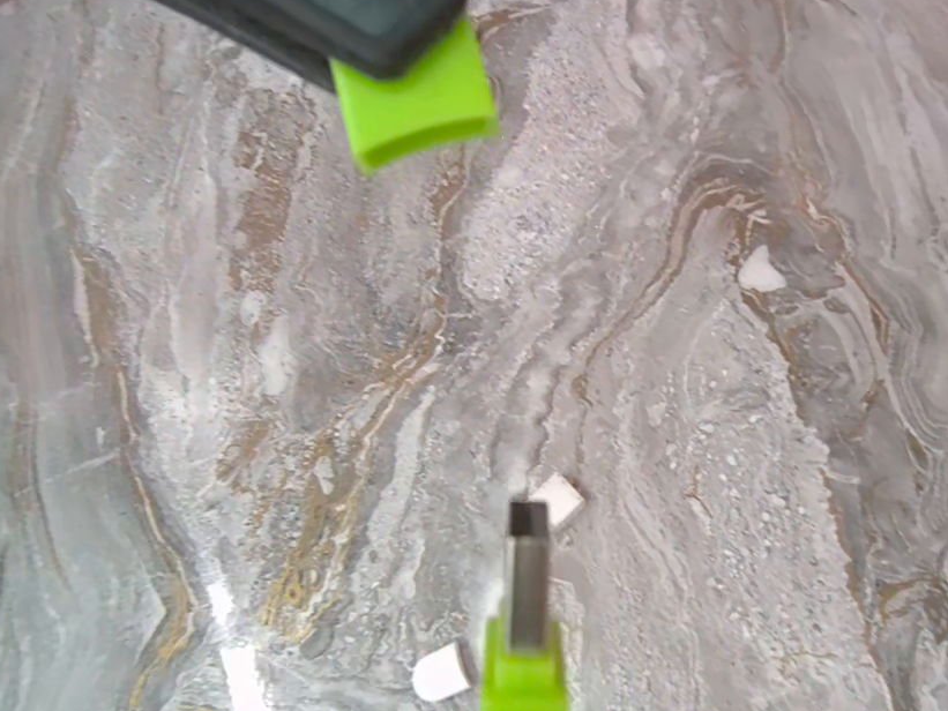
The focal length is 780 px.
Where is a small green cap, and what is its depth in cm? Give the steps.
Location: (411, 113)
Opposite edges: (343, 118), (485, 73)
Size in the image = √((485 − 343)² + (118 − 73)²) = 149 px
Physical size ≈ 1.8 cm
Depth = focal length × physical size / size in the image = 780 × 1.8 / 149 = 9.4 cm
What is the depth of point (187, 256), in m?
0.390
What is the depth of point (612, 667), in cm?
28.9
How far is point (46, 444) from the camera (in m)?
0.364
